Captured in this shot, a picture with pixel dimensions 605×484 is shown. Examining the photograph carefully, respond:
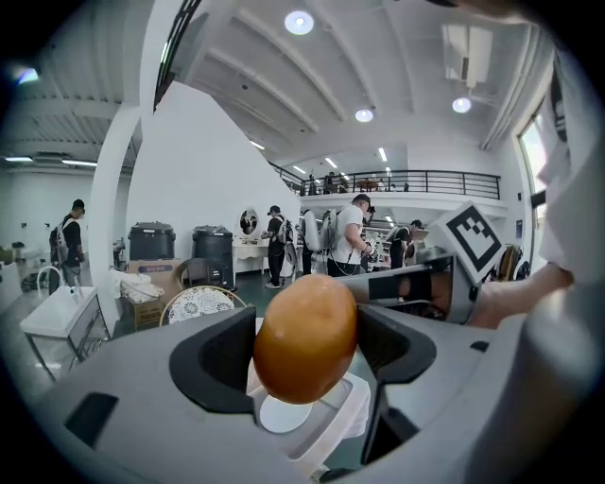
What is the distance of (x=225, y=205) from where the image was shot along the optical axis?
2.557 meters

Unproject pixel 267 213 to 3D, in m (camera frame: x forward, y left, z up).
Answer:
(3.423, 0.938, 0.680)

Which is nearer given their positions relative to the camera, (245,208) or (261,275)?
(245,208)

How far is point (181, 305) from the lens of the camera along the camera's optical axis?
619 mm

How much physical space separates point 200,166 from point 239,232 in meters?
1.484

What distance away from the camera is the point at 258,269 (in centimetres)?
344.7

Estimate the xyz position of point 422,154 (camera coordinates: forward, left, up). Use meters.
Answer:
(3.780, -4.167, 3.076)

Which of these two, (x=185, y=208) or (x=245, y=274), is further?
(x=245, y=274)

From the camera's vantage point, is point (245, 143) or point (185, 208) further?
point (245, 143)

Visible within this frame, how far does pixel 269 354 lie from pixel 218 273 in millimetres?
2177

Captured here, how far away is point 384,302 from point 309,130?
7.295m

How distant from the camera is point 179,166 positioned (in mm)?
1747

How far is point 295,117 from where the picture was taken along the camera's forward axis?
4.747m

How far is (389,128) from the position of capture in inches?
159.48

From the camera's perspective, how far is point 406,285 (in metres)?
0.110

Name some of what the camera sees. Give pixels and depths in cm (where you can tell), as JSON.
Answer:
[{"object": "brown oval food", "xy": [305, 334], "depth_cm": 6.1}, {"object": "white plate", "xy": [281, 416]}]

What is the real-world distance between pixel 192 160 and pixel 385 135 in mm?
6042

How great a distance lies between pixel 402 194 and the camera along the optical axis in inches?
163.92
